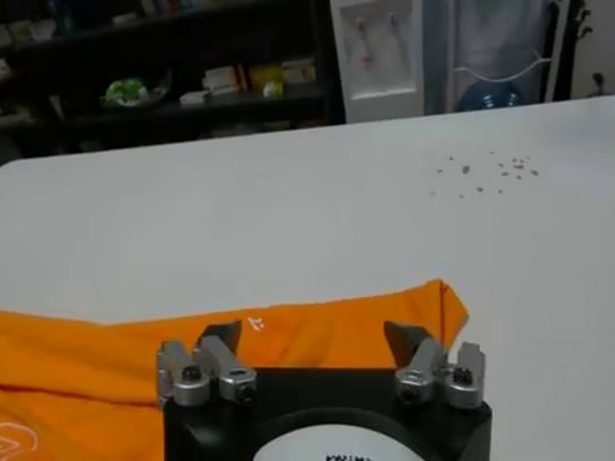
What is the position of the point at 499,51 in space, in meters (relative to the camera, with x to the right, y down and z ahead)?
(0.771, -0.719, 1.693)

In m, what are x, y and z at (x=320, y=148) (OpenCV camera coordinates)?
(0.017, -0.117, 0.593)

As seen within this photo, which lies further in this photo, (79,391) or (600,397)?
(79,391)

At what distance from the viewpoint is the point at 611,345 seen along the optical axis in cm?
28.5

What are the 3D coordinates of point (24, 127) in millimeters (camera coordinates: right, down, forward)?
(-1525, -556, 2172)

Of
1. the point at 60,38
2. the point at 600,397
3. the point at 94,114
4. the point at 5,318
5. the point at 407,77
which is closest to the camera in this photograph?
the point at 600,397

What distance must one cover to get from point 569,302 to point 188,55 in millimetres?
2013

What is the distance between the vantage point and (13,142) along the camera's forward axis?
8.078ft

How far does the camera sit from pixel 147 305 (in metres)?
0.41

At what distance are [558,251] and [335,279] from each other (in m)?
0.19

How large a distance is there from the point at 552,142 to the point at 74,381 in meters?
0.56

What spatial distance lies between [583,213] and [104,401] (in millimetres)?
451

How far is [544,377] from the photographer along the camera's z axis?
277 millimetres

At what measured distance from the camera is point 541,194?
421 millimetres

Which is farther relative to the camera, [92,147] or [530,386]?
[92,147]

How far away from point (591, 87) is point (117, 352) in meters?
1.95

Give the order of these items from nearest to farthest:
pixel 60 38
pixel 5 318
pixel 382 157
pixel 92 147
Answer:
pixel 5 318
pixel 382 157
pixel 60 38
pixel 92 147

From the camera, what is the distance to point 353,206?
46.8cm

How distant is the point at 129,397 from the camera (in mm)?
324

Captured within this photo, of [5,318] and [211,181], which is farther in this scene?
[211,181]

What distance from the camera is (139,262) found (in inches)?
18.35

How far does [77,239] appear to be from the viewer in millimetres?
532

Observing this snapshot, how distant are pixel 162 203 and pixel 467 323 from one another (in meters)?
0.41
